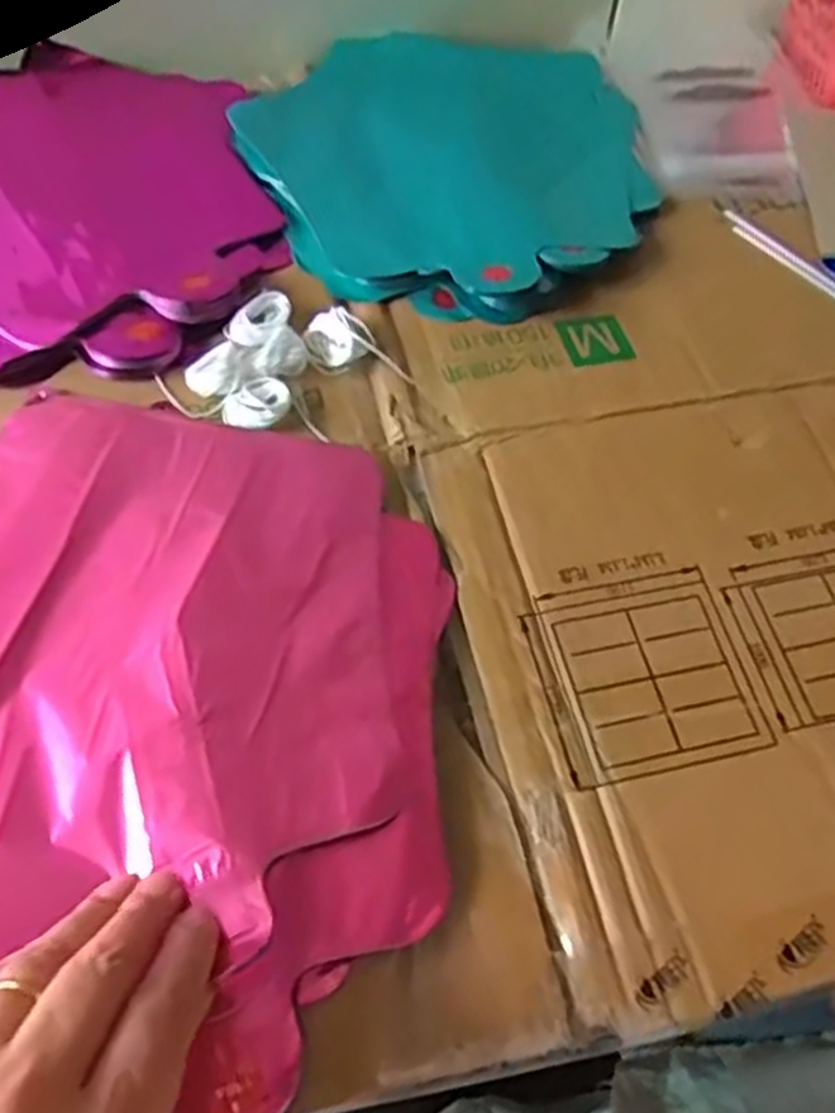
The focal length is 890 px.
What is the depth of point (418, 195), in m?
0.50
